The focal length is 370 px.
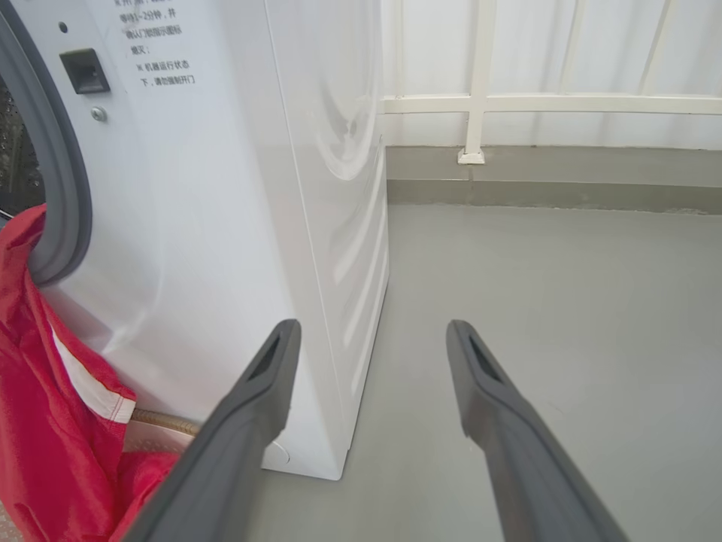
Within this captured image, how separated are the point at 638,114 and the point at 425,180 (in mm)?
698

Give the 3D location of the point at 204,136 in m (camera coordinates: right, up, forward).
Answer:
(-0.085, 0.072, 0.205)

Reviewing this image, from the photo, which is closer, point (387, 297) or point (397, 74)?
point (387, 297)

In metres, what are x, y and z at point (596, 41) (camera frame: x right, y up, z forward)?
(0.634, 0.620, 1.015)

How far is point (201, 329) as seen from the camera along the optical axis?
0.307 m

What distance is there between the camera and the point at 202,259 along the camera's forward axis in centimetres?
25.8

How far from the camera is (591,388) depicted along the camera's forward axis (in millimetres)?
573

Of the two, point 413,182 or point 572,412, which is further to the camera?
point 413,182

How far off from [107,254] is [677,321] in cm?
89.5

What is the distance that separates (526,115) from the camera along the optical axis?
1184 millimetres

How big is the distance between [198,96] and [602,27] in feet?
3.985

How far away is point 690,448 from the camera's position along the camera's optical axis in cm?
48.0

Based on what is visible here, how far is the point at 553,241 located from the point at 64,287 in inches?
37.69

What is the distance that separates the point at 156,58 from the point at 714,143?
1.551 metres

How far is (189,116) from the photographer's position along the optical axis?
19.9cm

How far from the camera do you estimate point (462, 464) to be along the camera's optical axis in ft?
1.606

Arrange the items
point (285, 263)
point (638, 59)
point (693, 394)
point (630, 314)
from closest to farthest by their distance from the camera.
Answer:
point (285, 263) < point (693, 394) < point (630, 314) < point (638, 59)

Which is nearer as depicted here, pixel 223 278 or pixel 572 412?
pixel 223 278

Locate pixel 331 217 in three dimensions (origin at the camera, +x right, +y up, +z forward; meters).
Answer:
(-0.029, 0.050, 0.355)

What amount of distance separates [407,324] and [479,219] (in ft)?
1.521

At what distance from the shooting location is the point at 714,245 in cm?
85.8

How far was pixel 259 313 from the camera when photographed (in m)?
0.282

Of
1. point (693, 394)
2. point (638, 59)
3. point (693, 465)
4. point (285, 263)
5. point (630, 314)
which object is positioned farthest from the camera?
point (638, 59)
